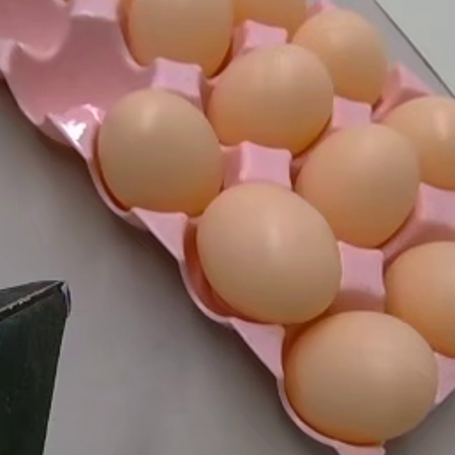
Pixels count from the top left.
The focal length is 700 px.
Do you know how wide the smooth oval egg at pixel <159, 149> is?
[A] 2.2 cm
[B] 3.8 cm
[B] 3.8 cm
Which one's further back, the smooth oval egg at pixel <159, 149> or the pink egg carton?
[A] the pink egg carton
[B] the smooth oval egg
[A] the pink egg carton
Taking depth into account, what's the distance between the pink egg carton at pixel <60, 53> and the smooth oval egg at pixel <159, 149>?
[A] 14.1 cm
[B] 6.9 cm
[B] 6.9 cm
